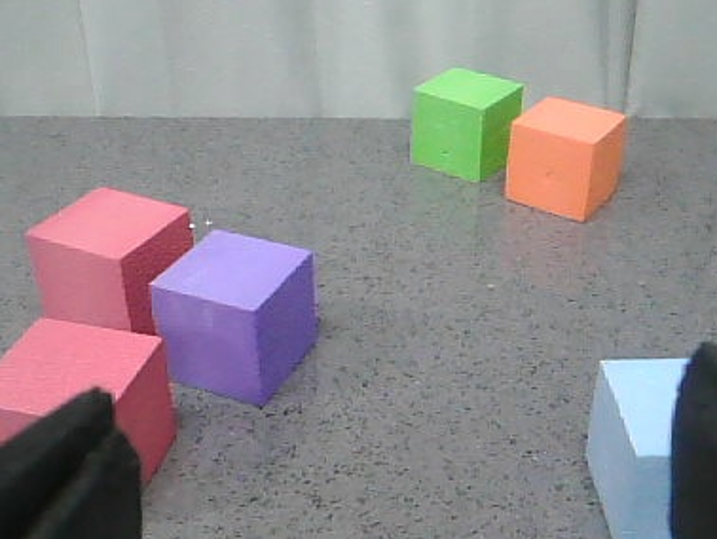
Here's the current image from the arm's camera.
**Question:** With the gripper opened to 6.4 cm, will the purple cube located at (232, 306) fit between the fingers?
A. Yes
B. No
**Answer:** B

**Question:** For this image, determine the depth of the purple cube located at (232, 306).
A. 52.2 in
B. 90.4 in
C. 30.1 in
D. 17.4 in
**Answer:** D

